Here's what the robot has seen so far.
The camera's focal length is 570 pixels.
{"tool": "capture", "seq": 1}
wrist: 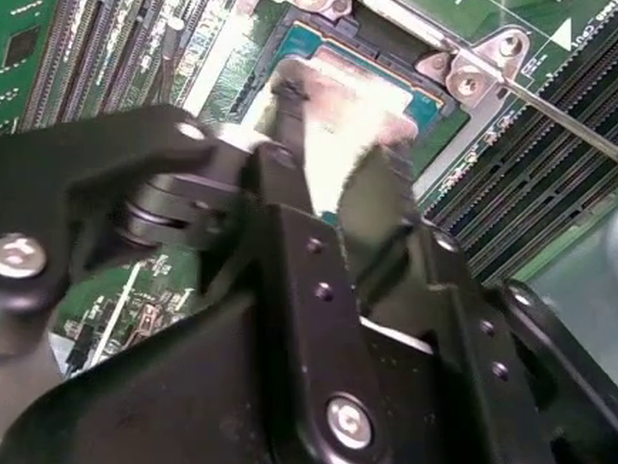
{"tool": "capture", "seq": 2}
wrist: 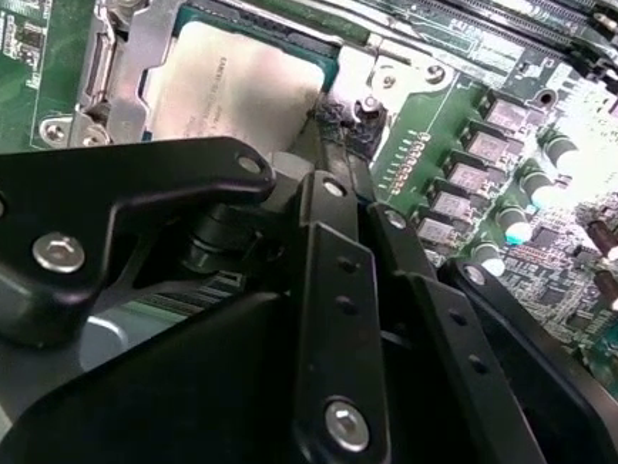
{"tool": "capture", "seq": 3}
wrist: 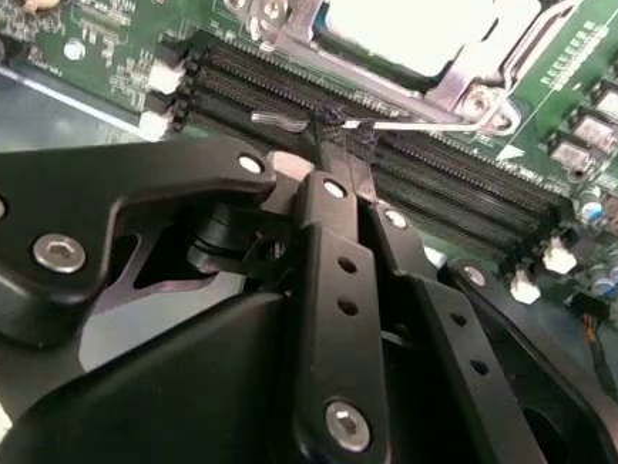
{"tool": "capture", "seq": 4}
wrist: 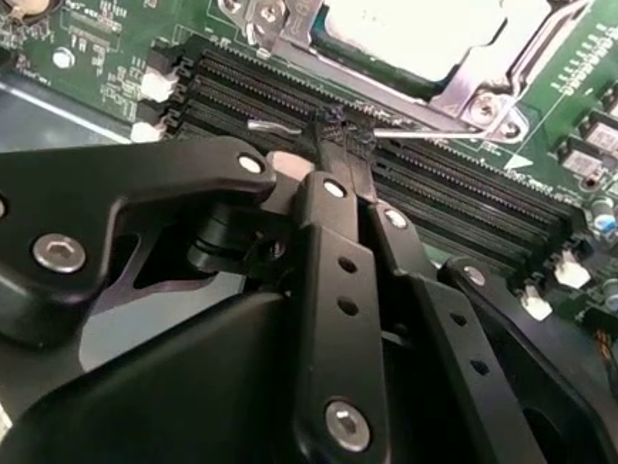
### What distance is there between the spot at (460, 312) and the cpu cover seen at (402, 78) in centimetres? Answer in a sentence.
distance from the spot at (460, 312) to the cpu cover seen at (402, 78) is roughly 9.0 cm

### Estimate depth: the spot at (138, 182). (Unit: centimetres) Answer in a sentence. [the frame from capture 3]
The camera sees the spot at (138, 182) at a depth of 8.9 cm.

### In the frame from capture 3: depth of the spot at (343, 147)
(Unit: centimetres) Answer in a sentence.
The photo places the spot at (343, 147) at a depth of 14.6 cm.

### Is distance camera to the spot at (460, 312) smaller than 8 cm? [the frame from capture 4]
Nope

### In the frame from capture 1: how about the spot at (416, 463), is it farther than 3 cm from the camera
Yep

